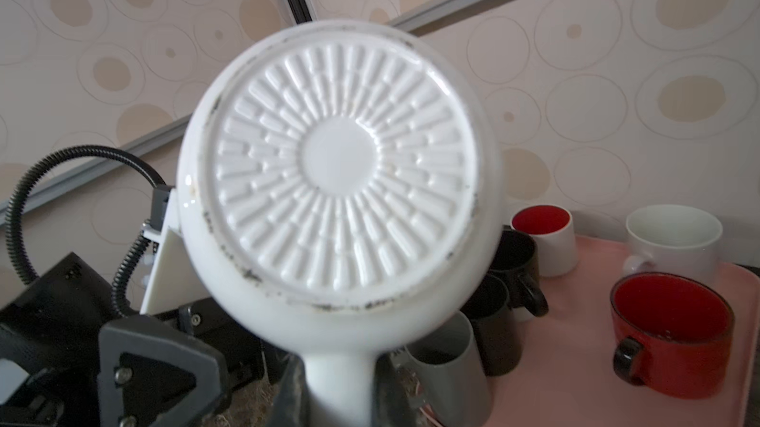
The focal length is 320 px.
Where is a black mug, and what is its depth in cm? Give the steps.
Pixel: (495, 356)
Edge pixels: (474, 333), (514, 318)
Span in pixels = √((514 − 474)² + (333 − 318)²) = 43 px
Physical span ≈ 5.3 cm
Depth = focal length × physical span ÷ span in pixels = 320 × 5.3 ÷ 43 = 39.4 cm
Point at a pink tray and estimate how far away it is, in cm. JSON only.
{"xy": [572, 421], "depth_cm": 34.8}
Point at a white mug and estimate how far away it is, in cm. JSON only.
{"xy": [673, 233], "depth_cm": 40.1}
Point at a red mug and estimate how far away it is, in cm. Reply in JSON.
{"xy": [673, 318], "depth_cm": 35.4}
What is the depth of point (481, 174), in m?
0.08
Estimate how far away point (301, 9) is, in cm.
79.4
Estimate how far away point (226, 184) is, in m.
0.08
